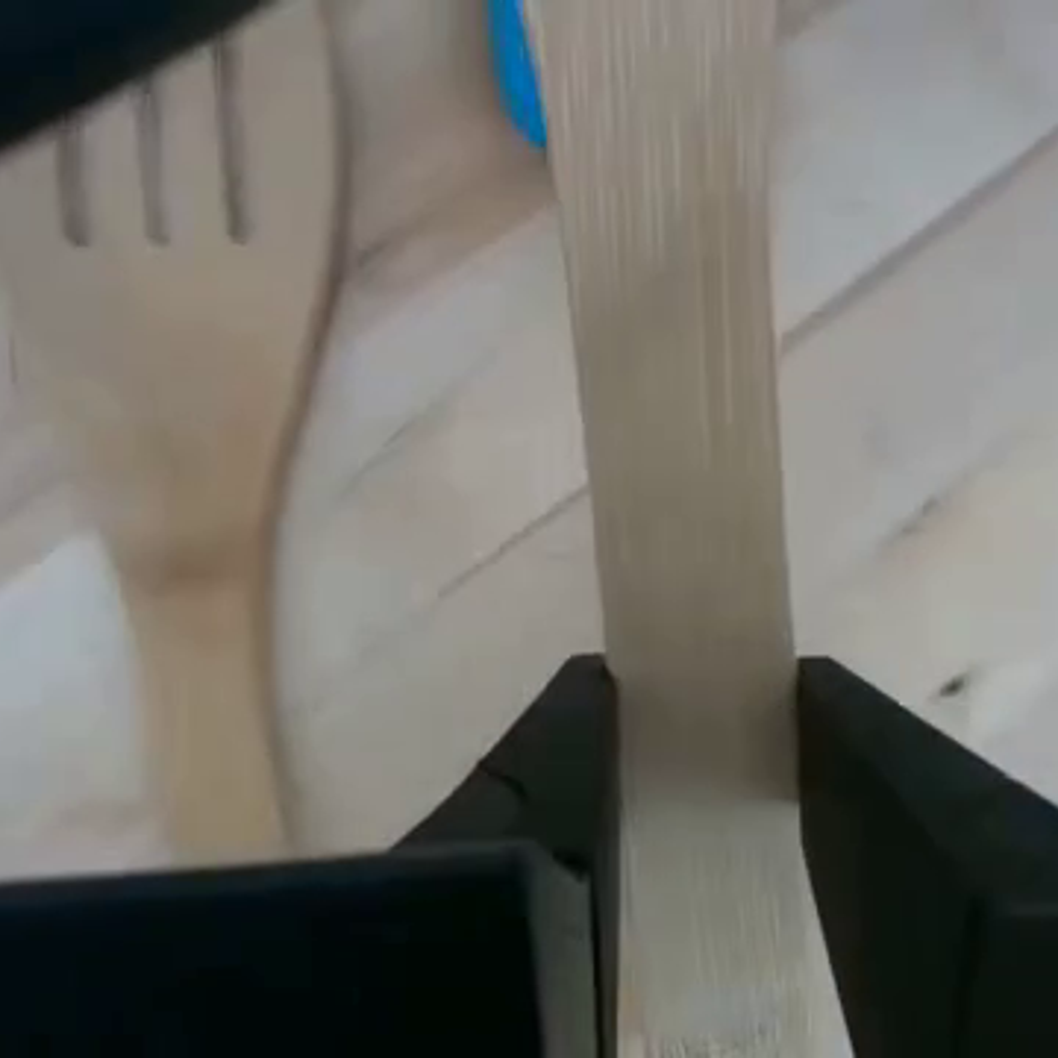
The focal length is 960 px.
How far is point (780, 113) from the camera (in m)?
0.179
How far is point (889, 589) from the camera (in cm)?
18.8
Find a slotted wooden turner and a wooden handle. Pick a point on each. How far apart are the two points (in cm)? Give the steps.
Slotted wooden turner: pixel (154, 216), depth ≈ 15.3 cm
Wooden handle: pixel (201, 618), depth ≈ 15.6 cm
Offset across the image ≈ 6.6 cm
Depth offset = 15.6 − 15.3 = 0.3 cm
Straight-line distance = √(offset across the image² + depth offset²) = √(6.6² + 0.3²) = 6.6 cm
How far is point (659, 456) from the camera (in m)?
0.094
